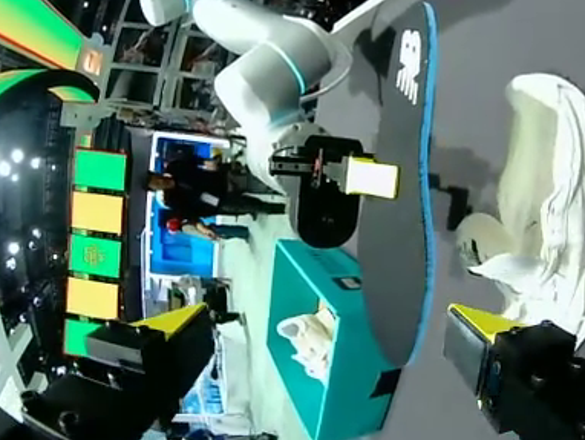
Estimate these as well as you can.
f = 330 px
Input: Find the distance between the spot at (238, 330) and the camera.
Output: 4836 mm
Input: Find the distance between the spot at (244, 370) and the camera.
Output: 4712 mm
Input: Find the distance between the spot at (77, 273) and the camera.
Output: 5481 mm
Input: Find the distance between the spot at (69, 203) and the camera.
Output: 5377 mm
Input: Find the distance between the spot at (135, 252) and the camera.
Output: 5939 mm
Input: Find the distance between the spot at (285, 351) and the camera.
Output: 769 mm
